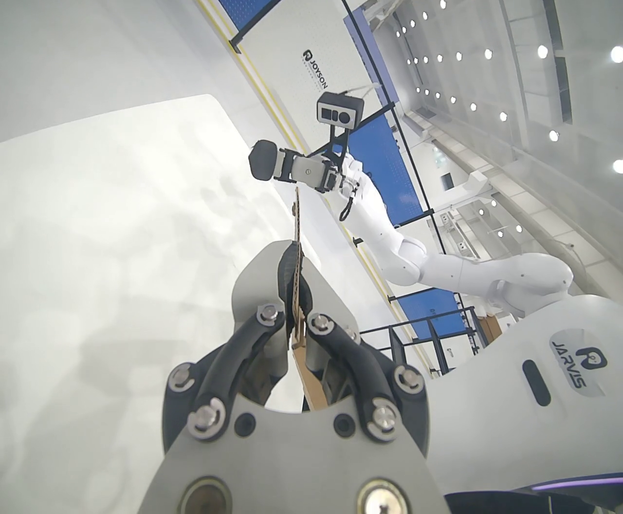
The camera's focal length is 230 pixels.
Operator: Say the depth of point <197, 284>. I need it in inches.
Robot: about 14.1 in
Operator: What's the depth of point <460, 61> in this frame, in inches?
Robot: about 171.0 in
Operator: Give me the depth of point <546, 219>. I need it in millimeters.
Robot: about 3769 mm
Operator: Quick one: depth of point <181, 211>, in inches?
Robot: about 14.9 in
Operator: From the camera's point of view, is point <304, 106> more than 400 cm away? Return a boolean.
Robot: false
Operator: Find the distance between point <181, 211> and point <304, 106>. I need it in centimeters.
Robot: about 281.7 cm
